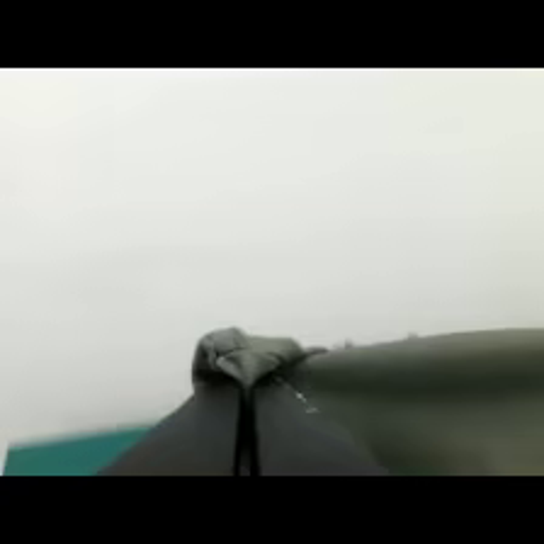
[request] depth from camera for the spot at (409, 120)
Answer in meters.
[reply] Approximately 0.428 meters.
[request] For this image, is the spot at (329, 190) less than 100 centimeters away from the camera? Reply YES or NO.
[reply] YES
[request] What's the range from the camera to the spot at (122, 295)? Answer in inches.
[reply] About 16.8 inches from the camera.
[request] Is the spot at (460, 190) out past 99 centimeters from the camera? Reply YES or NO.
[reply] NO
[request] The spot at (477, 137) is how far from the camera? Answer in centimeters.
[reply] It's 43.6 centimeters away.
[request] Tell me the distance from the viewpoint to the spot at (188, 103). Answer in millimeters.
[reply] The depth is 409 millimeters.
